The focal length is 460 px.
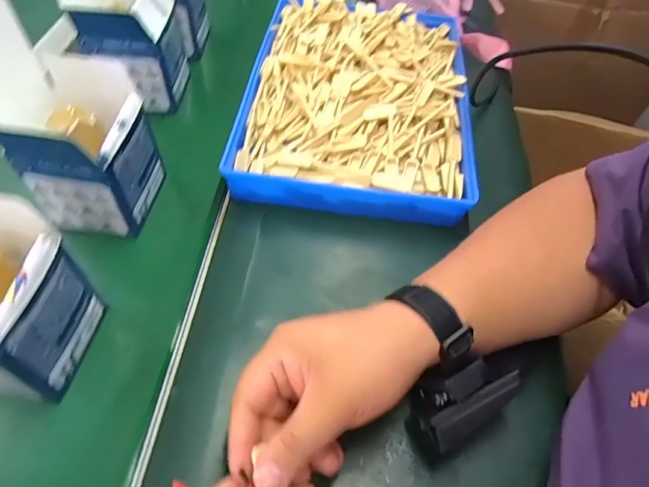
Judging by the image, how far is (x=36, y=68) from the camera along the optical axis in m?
0.353

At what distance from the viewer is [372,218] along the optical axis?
42.8cm

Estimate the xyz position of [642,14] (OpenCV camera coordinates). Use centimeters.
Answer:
(71.4, -51.5, 98.6)

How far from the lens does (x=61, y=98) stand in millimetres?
355

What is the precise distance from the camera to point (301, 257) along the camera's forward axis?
0.398 m

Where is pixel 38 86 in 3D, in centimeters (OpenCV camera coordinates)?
(-22.3, -12.3, 34.9)

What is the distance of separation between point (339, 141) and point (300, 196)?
0.243 ft

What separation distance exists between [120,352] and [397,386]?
281 millimetres

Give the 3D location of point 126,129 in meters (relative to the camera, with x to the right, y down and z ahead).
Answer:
(-0.157, -0.090, 0.355)

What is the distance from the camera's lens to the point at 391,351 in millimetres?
275

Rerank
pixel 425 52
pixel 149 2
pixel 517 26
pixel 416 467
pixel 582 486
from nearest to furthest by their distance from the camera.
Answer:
pixel 582 486
pixel 416 467
pixel 149 2
pixel 425 52
pixel 517 26

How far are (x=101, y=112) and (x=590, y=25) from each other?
3.586 ft

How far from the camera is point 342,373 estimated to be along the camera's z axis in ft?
0.883

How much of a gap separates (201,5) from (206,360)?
43.9 cm

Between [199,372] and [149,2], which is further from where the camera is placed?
[149,2]

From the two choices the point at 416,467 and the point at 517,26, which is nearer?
the point at 416,467

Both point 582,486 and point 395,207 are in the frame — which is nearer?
point 582,486

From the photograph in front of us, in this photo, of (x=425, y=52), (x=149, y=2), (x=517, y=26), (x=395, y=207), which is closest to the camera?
(x=395, y=207)

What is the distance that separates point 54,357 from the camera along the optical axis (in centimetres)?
31.2

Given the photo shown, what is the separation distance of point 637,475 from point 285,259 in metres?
0.270

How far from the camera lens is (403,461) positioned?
12.64 inches

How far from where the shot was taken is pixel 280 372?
274 mm

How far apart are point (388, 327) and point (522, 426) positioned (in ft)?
0.449
